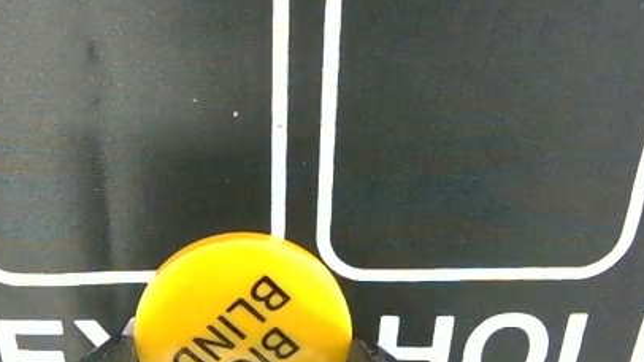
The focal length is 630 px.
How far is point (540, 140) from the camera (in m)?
0.129
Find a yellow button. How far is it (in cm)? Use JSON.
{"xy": [245, 323], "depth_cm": 14.0}
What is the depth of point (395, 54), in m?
0.122
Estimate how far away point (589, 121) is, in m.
0.128
